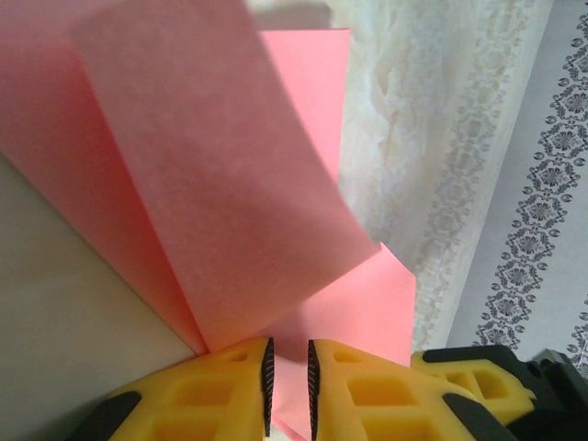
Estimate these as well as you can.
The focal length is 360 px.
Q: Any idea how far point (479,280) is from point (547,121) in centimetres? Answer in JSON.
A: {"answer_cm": 29.0}
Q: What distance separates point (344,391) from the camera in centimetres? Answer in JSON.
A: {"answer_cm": 6.5}
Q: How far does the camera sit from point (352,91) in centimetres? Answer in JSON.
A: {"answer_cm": 10.6}
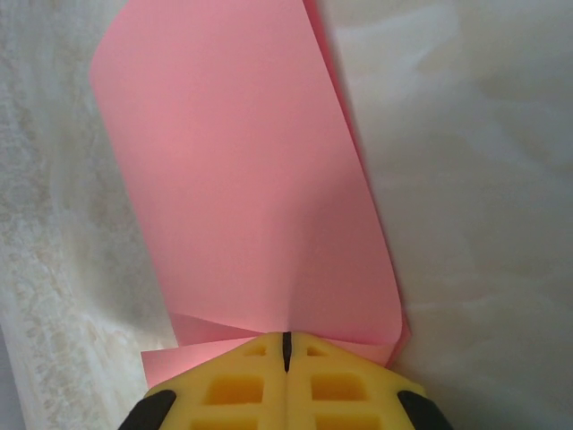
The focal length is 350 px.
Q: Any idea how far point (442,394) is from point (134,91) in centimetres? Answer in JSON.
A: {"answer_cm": 12.9}
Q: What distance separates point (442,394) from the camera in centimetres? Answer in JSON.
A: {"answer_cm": 7.0}
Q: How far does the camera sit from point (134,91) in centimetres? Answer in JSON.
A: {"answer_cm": 12.5}
